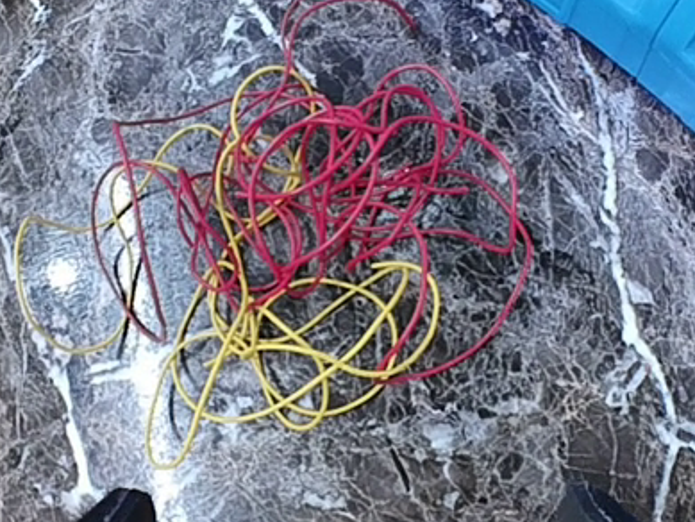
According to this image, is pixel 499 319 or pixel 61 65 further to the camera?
pixel 61 65

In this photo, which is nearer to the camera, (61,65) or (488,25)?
(488,25)

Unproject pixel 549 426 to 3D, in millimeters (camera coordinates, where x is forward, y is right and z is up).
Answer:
(215, 75, -62)

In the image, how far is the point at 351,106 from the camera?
0.268m

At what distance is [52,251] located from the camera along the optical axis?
0.266 metres

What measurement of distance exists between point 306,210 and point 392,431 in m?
0.095

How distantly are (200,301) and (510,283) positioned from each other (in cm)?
12.5

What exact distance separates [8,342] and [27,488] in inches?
2.68

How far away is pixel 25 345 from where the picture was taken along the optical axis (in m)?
0.252

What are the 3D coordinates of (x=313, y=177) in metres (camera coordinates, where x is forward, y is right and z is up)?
(0.257, -0.014, 0.035)

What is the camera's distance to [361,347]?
23.3 cm

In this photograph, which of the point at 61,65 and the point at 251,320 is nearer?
the point at 251,320

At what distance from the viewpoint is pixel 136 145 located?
27.8 centimetres

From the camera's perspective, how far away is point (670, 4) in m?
0.190

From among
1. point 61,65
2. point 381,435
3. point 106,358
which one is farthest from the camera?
point 61,65

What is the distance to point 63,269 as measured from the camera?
0.262 meters

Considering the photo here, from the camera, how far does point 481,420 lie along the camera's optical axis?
21.9 centimetres

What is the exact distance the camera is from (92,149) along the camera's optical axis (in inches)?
11.06

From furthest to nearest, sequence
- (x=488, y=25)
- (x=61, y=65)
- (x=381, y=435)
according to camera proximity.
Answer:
(x=61, y=65)
(x=488, y=25)
(x=381, y=435)

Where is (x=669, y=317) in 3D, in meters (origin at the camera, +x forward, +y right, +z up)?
(0.220, 0.127, -0.024)

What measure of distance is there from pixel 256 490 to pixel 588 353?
137 mm

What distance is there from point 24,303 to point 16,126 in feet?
0.336

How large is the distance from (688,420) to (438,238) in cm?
12.5
